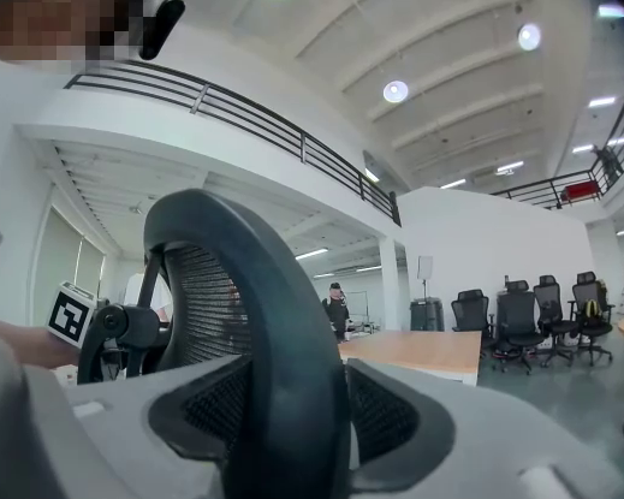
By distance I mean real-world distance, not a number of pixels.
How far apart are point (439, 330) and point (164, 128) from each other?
14.835 feet

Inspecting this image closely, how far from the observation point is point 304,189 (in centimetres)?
211.2

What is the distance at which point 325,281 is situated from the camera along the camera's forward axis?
7712mm

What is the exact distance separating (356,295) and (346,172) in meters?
4.893

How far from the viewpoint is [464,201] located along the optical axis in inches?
127.36

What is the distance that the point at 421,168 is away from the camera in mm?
6584

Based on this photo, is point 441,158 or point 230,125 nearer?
point 230,125

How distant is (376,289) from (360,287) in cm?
70.8

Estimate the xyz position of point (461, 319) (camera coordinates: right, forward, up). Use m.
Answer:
(2.251, 2.188, -0.986)

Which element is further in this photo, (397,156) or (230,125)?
(397,156)

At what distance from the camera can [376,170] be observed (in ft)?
20.967

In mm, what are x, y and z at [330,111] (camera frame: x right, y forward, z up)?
(409, 3440, 2959)

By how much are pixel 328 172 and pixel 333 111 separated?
1869mm

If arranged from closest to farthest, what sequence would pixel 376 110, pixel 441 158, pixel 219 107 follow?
pixel 219 107, pixel 376 110, pixel 441 158

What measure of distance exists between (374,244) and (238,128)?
3593 mm

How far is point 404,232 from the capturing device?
4.214 meters

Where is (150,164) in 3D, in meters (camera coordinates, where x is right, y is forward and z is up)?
(-1.732, 1.497, 0.984)

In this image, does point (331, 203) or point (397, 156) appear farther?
point (397, 156)

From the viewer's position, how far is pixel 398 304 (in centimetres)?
322.3

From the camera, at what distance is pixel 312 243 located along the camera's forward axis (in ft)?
14.720

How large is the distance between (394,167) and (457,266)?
11.677ft

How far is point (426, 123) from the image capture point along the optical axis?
4.731 meters

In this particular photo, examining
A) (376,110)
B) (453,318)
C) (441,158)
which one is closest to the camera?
(453,318)
